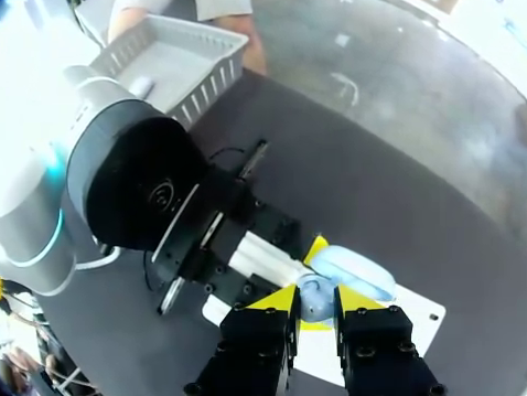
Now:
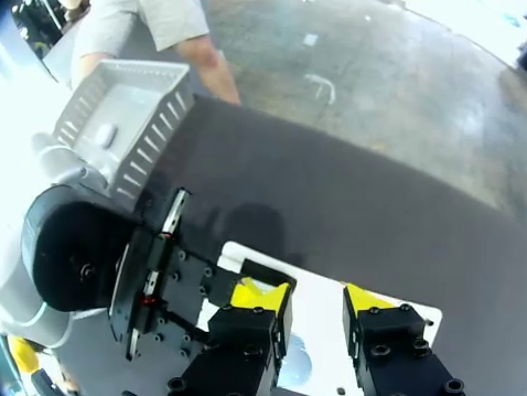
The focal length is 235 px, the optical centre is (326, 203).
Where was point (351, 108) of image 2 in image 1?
[371, 113]
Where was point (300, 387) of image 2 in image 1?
[304, 366]
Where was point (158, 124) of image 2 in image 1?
[207, 85]
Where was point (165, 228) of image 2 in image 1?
[242, 175]
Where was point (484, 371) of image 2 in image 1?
[471, 375]
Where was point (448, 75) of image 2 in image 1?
[468, 99]
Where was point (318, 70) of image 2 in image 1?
[345, 70]
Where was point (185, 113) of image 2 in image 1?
[232, 82]
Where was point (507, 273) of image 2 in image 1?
[503, 286]
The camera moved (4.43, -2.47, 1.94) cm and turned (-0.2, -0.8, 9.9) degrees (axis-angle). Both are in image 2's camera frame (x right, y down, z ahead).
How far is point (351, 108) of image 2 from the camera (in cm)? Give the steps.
Match in image 1: (371, 113)
Lens distortion: too large to triangulate
Estimated depth ≈ 122.2 cm
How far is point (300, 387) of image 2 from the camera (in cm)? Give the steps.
Match in image 1: (304, 366)
Lens distortion: too large to triangulate
Estimated depth ≈ 22.3 cm
